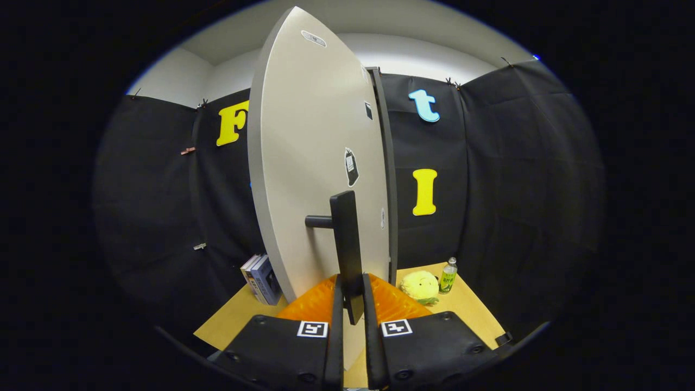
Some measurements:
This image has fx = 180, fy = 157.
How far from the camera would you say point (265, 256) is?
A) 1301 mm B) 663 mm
B) 663 mm
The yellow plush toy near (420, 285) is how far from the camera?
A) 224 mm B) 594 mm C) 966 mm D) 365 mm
B) 594 mm
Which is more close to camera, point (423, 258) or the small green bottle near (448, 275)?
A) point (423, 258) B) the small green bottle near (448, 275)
B) the small green bottle near (448, 275)
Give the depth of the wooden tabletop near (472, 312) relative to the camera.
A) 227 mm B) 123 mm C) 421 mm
C) 421 mm
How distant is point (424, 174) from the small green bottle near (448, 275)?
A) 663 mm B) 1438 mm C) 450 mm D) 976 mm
A) 663 mm
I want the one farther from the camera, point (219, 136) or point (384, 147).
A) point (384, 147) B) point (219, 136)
B) point (219, 136)
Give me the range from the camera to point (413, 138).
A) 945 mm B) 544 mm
A) 945 mm
